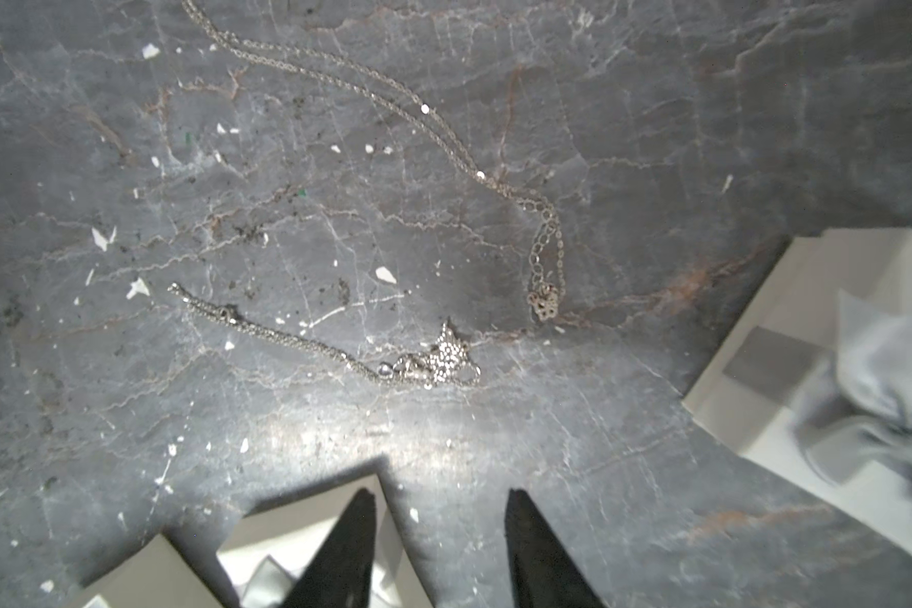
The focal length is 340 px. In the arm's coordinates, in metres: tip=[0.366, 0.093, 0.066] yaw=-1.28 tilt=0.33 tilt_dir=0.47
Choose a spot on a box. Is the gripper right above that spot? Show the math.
Box: pixel (752, 406)
Spot straight below the gripper: (466, 414)
Gap right in the picture: about 0.099 m
Gap up in the picture: about 0.016 m
Picture right, in the arm's axes = (cos(yaw), sin(yaw)) = (cos(-1.28), sin(-1.28)) = (0.287, -0.958)
Picture up, in the arm's axes = (-sin(yaw), cos(yaw)) = (0.958, 0.287)
Move = gap right * picture right + gap up * picture up = 0.099 * (0.287, -0.958) + 0.016 * (0.958, 0.287) = (0.044, -0.090) m
Goal = tip + move = (0.366, 0.093) + (0.044, -0.090) = (0.410, 0.003) m
Distance to move = sqrt(0.044^2 + (-0.090)^2) = 0.100 m
Lined up (within 0.02 m)? 0.100 >= 0.02, so no
